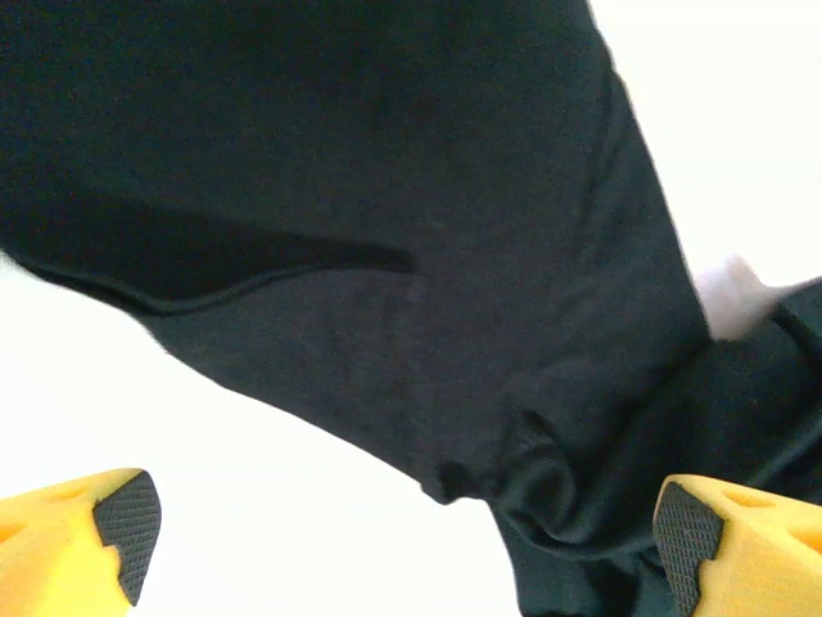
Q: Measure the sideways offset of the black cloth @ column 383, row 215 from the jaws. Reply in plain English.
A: Around 0.008 m left.
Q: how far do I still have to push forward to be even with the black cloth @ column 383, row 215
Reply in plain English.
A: About 0.102 m.
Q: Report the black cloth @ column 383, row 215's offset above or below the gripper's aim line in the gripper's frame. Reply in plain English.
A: Around 0.026 m up, I think.
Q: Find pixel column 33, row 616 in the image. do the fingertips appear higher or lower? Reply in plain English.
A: The fingertips are higher in the image.
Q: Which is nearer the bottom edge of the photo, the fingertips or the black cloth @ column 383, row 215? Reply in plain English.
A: The fingertips are closer to the bottom edge than the black cloth @ column 383, row 215.
